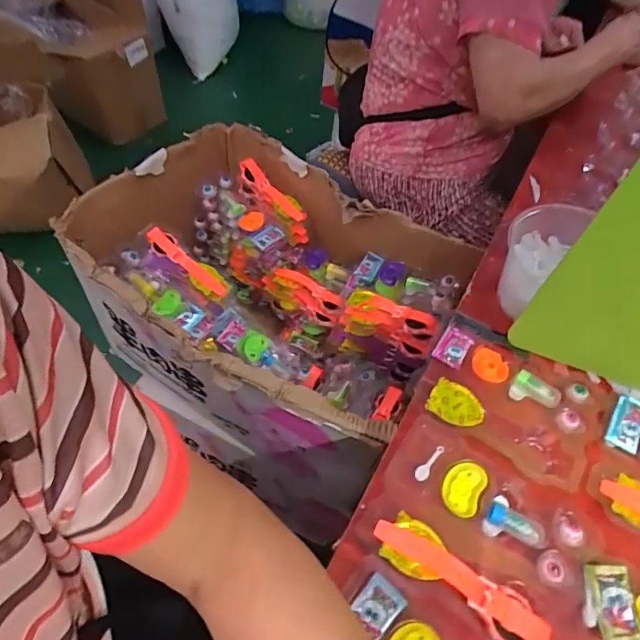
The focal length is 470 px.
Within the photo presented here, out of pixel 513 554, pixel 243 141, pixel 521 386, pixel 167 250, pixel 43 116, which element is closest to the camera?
pixel 513 554

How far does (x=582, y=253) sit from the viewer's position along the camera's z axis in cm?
41.5

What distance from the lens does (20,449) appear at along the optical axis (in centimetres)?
18.4

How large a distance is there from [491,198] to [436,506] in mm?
690

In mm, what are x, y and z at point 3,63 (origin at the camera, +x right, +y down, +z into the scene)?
(-889, -720, 1319)

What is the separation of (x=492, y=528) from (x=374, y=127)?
76.1 cm

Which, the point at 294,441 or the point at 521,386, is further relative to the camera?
the point at 294,441

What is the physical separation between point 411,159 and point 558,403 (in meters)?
0.582

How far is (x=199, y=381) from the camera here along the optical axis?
667 millimetres

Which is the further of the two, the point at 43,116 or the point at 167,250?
the point at 43,116

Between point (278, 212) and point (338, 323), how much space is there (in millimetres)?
234

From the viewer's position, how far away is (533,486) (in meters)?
0.418

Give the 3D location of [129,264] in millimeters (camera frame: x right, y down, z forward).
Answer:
(-291, -85, 718)

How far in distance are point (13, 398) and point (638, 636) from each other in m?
0.444

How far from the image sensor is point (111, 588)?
39.9cm

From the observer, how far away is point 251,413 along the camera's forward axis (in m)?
0.638

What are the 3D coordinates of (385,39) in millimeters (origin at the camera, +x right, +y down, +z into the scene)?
(118, -504, 843)

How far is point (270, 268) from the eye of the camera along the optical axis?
0.805 m

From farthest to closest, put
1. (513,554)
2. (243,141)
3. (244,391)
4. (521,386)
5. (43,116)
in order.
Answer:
1. (43,116)
2. (243,141)
3. (244,391)
4. (521,386)
5. (513,554)

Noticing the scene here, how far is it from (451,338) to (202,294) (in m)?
0.405

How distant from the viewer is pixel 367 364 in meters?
0.750

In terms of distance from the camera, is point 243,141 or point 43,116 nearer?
point 243,141

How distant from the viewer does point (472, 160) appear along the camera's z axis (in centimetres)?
90.0
